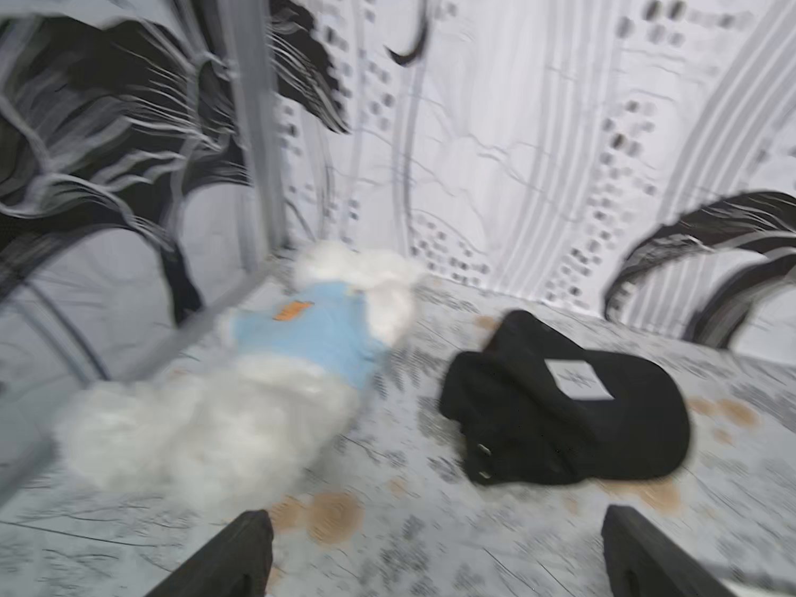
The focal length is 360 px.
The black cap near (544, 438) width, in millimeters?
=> Approximately 142 millimeters.
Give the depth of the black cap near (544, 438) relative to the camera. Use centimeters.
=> Approximately 30.4 centimeters.
